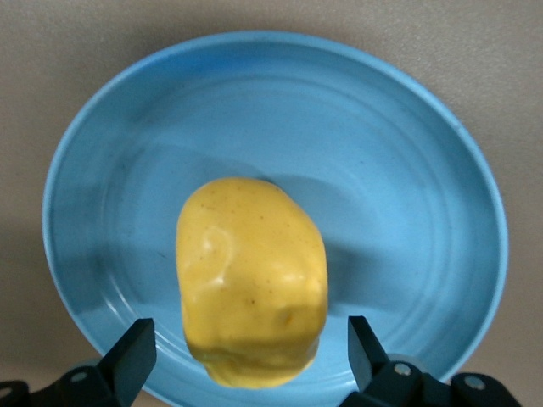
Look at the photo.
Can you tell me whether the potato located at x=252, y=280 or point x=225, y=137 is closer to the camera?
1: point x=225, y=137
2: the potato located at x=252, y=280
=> 2
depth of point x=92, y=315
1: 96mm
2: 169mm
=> 2
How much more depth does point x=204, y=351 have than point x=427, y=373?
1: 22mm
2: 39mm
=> 1
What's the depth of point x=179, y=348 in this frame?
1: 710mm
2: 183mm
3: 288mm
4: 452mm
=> 2
